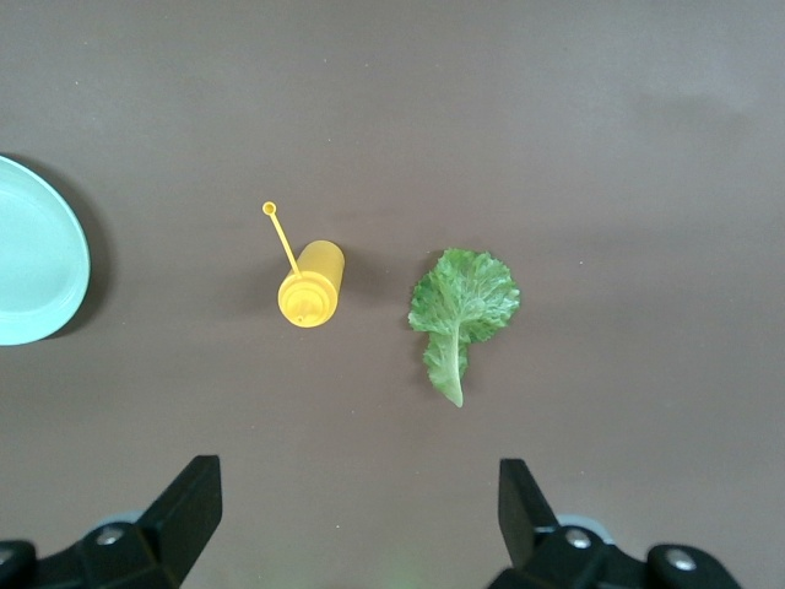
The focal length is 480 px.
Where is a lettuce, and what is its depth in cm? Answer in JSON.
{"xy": [467, 297], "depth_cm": 51.3}
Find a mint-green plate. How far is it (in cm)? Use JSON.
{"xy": [44, 257], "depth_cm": 49.0}
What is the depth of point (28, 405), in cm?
54.2
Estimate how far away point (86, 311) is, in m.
0.514
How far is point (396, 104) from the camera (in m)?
0.472
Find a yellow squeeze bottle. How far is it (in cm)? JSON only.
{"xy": [309, 288], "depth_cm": 36.6}
